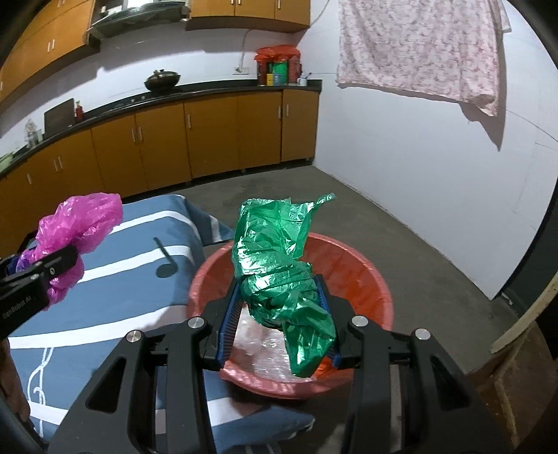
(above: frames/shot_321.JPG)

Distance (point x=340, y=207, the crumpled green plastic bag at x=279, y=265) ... 55 inches.
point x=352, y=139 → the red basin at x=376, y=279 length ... 58 inches.
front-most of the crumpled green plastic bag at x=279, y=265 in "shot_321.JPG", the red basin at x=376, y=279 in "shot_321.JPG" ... The crumpled green plastic bag.
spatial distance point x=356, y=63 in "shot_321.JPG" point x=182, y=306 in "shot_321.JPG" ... 67 inches.
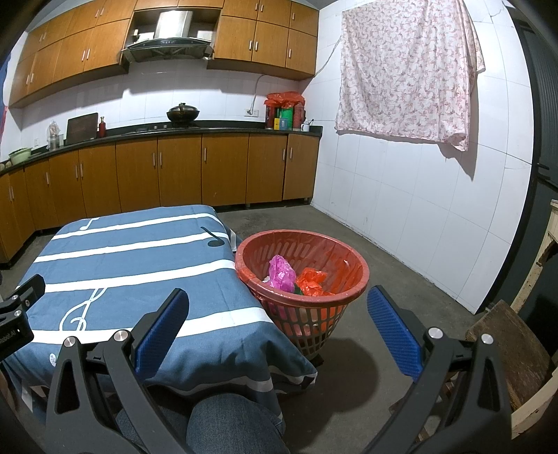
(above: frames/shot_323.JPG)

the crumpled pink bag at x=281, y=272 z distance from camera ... 16 inches.
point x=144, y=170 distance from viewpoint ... 57 inches.
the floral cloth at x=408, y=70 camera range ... 38 inches.
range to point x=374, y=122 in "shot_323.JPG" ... 55 inches.
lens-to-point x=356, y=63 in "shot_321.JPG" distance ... 45 inches.
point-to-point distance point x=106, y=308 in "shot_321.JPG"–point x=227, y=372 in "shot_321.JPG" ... 8 inches.
